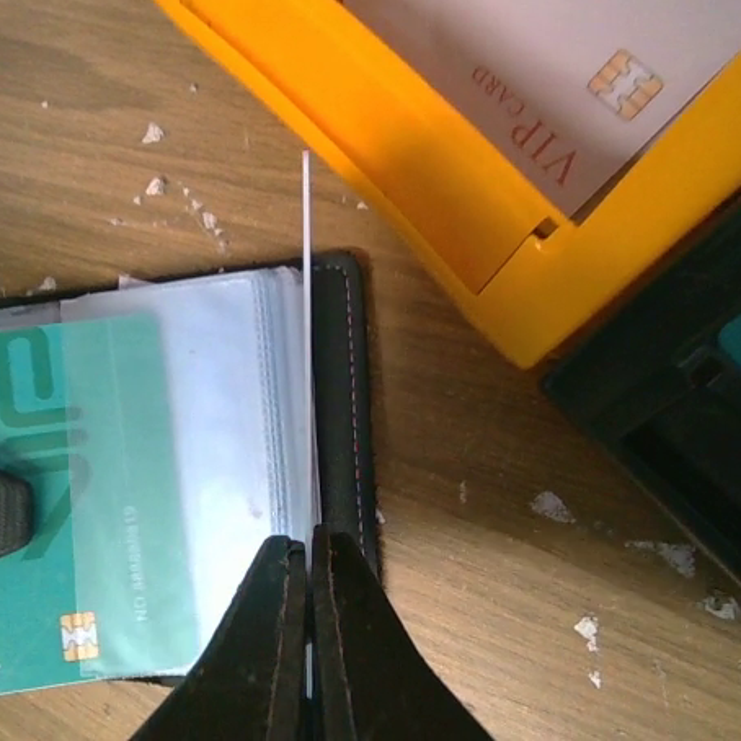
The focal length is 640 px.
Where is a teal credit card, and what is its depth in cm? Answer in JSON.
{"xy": [59, 405], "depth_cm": 15.2}
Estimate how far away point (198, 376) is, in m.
0.150
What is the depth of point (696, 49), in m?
0.115
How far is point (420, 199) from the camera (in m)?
0.111
